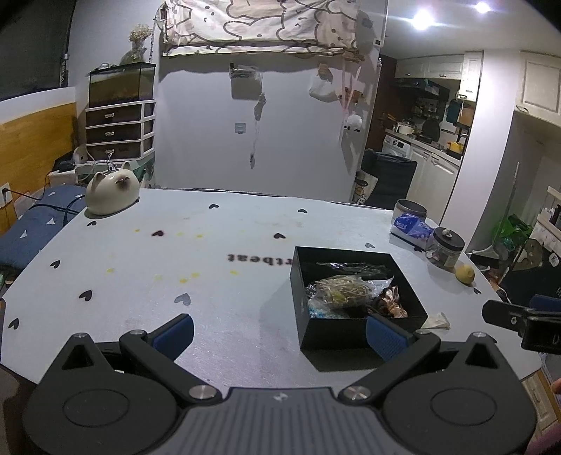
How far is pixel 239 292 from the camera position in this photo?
1.488 ft

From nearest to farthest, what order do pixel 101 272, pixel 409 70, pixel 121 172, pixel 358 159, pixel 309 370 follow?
pixel 309 370
pixel 101 272
pixel 121 172
pixel 358 159
pixel 409 70

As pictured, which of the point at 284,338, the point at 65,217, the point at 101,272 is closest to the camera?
the point at 284,338

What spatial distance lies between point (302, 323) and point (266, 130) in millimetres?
1147

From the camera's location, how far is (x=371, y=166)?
1.411 metres

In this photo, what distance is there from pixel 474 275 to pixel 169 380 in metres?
0.724

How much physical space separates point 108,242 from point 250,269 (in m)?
0.345

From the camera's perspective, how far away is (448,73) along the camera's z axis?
166.3cm

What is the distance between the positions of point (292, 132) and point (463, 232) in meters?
1.511

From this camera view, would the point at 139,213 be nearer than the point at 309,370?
No

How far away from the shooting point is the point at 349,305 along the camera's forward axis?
0.374 meters

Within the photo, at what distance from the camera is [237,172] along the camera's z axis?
1.355 metres

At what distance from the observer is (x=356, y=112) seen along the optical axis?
1.171 meters

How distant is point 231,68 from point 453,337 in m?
1.343

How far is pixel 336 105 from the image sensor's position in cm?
116.0

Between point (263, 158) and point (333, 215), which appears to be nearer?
point (333, 215)

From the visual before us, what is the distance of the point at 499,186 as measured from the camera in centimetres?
132.7

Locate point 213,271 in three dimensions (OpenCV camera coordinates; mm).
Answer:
(-126, 29, 487)

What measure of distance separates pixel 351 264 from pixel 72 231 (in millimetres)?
681

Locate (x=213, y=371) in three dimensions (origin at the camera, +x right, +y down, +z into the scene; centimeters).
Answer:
(-8.9, 15.5, 31.8)

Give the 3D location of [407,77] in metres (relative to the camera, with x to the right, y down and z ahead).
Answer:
(1.560, -2.196, 2.369)

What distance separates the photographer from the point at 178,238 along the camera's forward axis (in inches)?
22.17

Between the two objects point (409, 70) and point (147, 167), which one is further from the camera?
point (409, 70)
